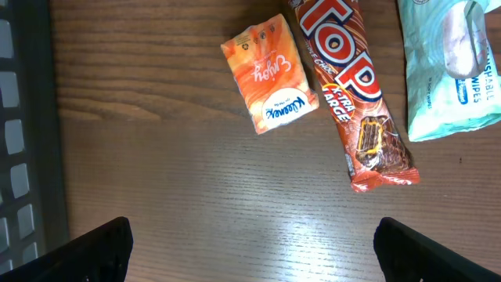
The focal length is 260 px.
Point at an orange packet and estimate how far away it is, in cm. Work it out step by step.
Position in the image: (260, 52)
Edges: (250, 27), (290, 121)
Size in pixels = √((290 - 250)² + (121 - 27)²) = 102 px
True size ≈ 7.4 cm
Distance from the camera = focal length · true size / size in pixels = 260 · 7.4 / 102 = 18.9 cm
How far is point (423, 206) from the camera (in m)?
0.216
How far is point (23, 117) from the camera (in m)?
0.201
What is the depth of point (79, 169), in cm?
25.5
